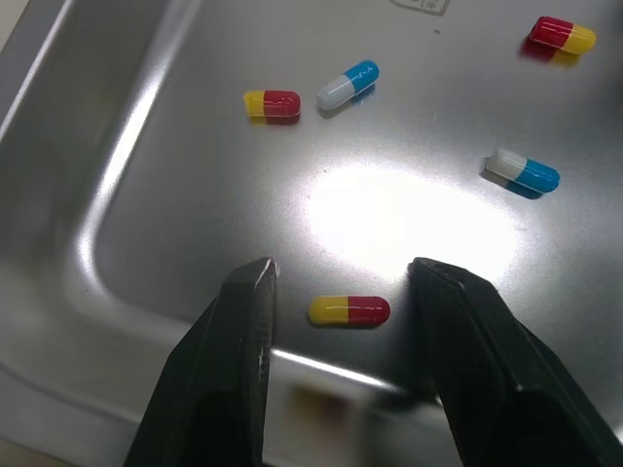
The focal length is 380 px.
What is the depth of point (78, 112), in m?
0.108
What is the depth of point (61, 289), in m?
0.104
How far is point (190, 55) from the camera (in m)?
0.129
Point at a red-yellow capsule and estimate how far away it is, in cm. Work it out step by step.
Pixel: (348, 310)
Opposite edges: (309, 312), (389, 312)
Size in the image = 389 - 309 = 80 px
Actual size ≈ 2.1 cm
Depth = focal length × actual size / size in the image = 380 × 2.1 / 80 = 10.0 cm
